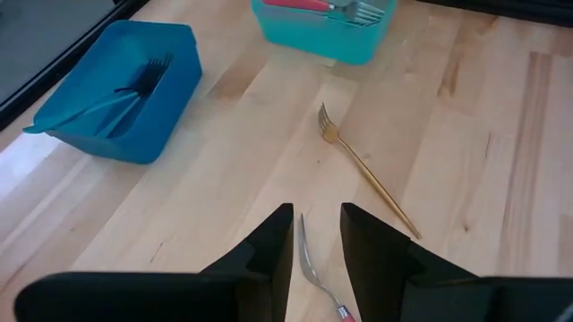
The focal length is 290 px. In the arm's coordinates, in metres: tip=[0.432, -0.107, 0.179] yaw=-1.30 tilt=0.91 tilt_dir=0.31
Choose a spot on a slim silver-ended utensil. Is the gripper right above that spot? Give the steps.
Slim silver-ended utensil: pixel (309, 273)
Going straight down, the gripper lands at: (311, 290)
Gap right in the picture ≈ -0.002 m
Gap up in the picture ≈ 0.015 m
Picture right, in the arm's axes = (cos(yaw), sin(yaw)) = (cos(-1.30), sin(-1.30)) = (0.267, -0.964)
Picture up, in the arm's axes = (-sin(yaw), cos(yaw)) = (0.964, 0.267)
Move = gap right × picture right + gap up × picture up = -0.002 × (0.267, -0.964) + 0.015 × (0.964, 0.267) = (0.014, 0.006) m
Target = tip + move = (0.432, -0.107) + (0.014, 0.006) = (0.446, -0.101) m
Distance to move = √(0.014² + 0.006²) = 0.015 m
Lined up (within 0.02 m)? 0.015 < 0.02, so yes
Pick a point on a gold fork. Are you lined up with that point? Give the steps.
Gold fork: pixel (331, 135)
Going straight down, the gripper lands at: (311, 290)
Gap right in the picture ≈ 0.030 m
Gap up in the picture ≈ 0.168 m
Picture right, in the arm's axes = (cos(yaw), sin(yaw)) = (cos(-1.30), sin(-1.30)) = (0.267, -0.964)
Picture up, in the arm's axes = (-sin(yaw), cos(yaw)) = (0.964, 0.267)
Move = gap right × picture right + gap up × picture up = 0.030 × (0.267, -0.964) + 0.168 × (0.964, 0.267) = (0.170, 0.016) m
Target = tip + move = (0.432, -0.107) + (0.170, 0.016) = (0.602, -0.091) m
Distance to move = √(0.170² + 0.016²) = 0.171 m
Lined up (within 0.02 m)? 0.171 ≥ 0.02, so no
